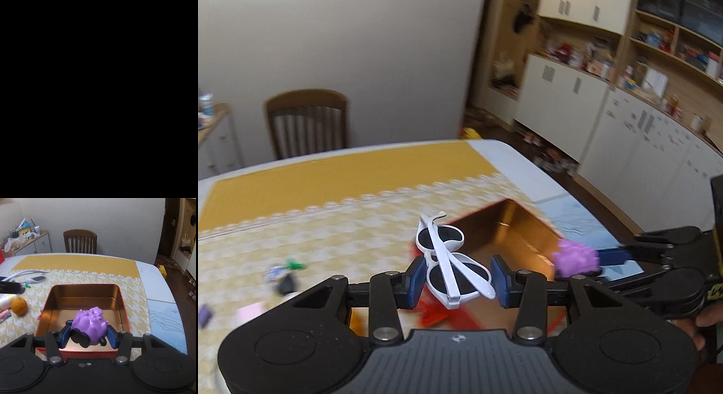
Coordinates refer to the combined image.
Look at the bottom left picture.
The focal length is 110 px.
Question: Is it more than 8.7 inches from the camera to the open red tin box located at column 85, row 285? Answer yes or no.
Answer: yes

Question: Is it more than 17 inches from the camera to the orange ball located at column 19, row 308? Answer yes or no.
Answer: no

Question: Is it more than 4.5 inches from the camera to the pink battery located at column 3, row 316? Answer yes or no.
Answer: yes

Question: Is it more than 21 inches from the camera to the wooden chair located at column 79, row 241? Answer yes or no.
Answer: yes

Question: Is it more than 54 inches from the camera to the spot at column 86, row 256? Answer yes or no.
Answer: no

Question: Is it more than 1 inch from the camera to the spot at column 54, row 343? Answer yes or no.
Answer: yes

